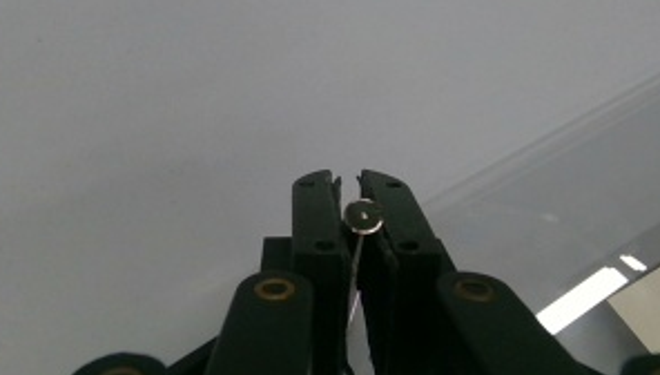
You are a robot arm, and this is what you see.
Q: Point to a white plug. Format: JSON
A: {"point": null}
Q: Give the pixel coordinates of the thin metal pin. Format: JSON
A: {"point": [362, 215]}
